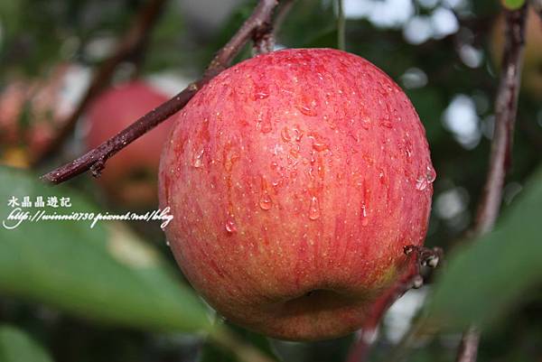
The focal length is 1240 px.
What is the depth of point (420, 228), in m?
0.398
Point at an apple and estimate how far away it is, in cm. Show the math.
Location: (297, 192)
Opposite edges: (267, 333), (327, 49)
Size in pixels = √((327 − 267)² + (333 − 49)²) = 290 px
Actual size ≈ 9.0 cm
Distance = focal length × actual size ÷ size in pixels = 1240 × 9.0 ÷ 290 = 38.5 cm
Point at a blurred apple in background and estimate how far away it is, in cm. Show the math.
Location: (137, 155)
Opposite edges: (123, 84), (135, 208)
Size in pixels = √((135 − 123)² + (208 − 84)²) = 125 px
Actual size ≈ 7.5 cm
Distance = focal length × actual size ÷ size in pixels = 1240 × 7.5 ÷ 125 = 74.4 cm
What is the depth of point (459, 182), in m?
0.728
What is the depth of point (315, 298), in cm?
41.2
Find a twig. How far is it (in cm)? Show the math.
Location: (503, 123)
Opposite edges: (483, 233), (521, 7)
Size in pixels = √((521 − 483)² + (233 − 7)²) = 229 px
Actual size ≈ 8.7 cm
Distance = focal length × actual size ÷ size in pixels = 1240 × 8.7 ÷ 229 = 47.1 cm
